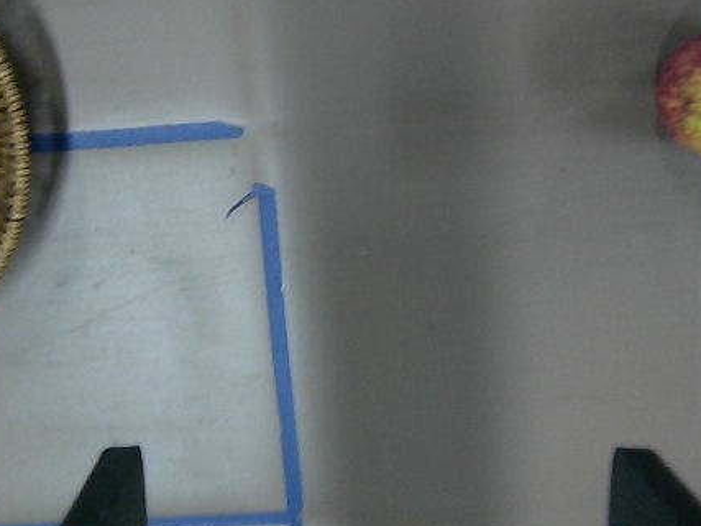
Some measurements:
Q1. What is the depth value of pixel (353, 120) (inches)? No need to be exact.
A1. ~16 inches.

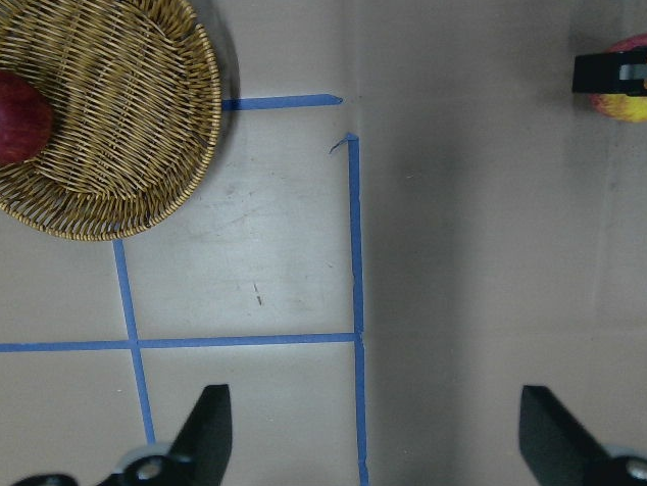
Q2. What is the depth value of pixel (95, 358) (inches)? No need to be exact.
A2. ~20 inches.

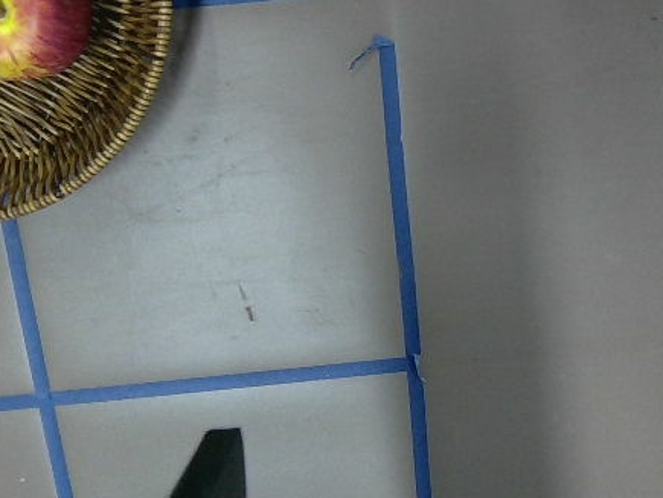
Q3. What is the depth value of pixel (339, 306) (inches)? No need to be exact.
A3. ~18 inches.

